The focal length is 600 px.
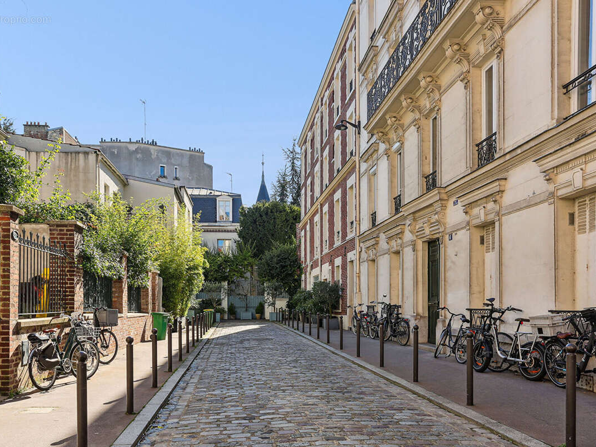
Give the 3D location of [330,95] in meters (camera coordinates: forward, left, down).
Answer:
(31.47, -1.72, -6.68)

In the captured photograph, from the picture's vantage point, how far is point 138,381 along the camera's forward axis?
9392 mm

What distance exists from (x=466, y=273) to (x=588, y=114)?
546 cm

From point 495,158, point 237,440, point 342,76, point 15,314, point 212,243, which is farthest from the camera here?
point 212,243

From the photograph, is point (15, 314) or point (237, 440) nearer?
point (237, 440)

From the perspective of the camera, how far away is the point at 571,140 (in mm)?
8750

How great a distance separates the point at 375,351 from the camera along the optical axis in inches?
579

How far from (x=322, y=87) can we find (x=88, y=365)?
2609cm

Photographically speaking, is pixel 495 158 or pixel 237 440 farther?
pixel 495 158

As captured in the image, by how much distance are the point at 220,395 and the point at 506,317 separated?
5.55 meters

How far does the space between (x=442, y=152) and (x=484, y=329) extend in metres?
5.51

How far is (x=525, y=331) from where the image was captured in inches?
402

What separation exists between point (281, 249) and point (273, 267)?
4.42 ft

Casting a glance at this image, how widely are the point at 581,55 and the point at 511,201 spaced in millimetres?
2815

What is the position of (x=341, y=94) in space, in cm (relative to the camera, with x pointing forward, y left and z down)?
(2853, -204, -611)

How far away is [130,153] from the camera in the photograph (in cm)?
4587

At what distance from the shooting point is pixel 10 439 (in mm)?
5444

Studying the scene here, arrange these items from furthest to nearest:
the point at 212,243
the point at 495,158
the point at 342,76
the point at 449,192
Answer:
the point at 212,243 > the point at 342,76 > the point at 449,192 > the point at 495,158

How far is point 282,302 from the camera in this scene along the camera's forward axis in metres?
38.1

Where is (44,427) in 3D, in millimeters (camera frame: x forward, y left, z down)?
(5946, 2527, 2034)

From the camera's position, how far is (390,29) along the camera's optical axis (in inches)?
748

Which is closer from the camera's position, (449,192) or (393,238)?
(449,192)

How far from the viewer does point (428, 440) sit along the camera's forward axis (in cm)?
568
